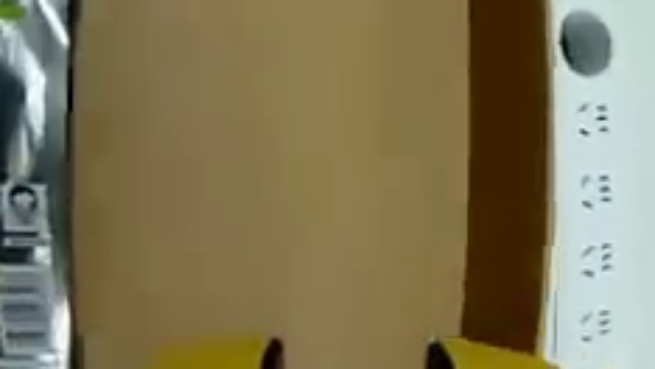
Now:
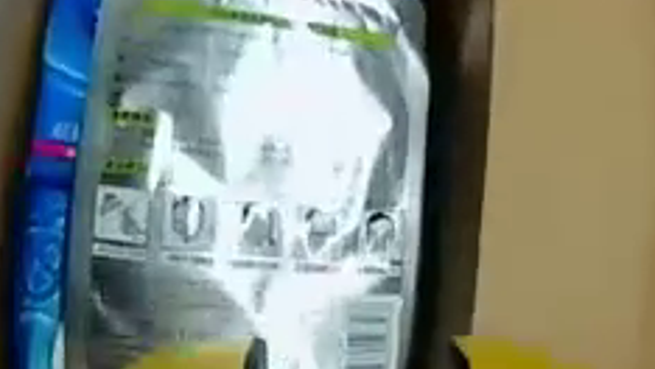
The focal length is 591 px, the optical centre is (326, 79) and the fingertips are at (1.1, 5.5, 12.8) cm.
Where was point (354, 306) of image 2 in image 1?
[2, 277]
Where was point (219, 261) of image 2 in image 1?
out of view
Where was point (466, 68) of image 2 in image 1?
[79, 26]
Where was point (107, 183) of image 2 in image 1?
out of view
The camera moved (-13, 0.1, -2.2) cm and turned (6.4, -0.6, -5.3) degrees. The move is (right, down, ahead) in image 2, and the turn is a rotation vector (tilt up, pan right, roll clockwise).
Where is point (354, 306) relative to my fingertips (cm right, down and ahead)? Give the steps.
In image 1: (2, 277)
Lens distortion: too large to triangulate
Depth ≈ 19.7 cm
Right of the camera ≈ 1.0 cm
Down from the camera ≈ 8.0 cm
From the fingertips = (right, down, depth) - fingertips = (1.0, 8.0, 19.7) - (1.1, 5.5, 12.8) = (-0.1, 2.5, 6.9) cm
Would the fingertips close on that exact spot? no
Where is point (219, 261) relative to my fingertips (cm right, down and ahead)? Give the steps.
In image 1: out of view, so can't triangulate
Depth ≈ 18.8 cm
Right of the camera ≈ -3.6 cm
Down from the camera ≈ 6.1 cm
From the fingertips = (right, down, depth) - fingertips = (-3.6, 6.1, 18.8) - (1.1, 5.5, 12.8) = (-4.7, 0.6, 6.0) cm
Would the fingertips close on that exact spot? no
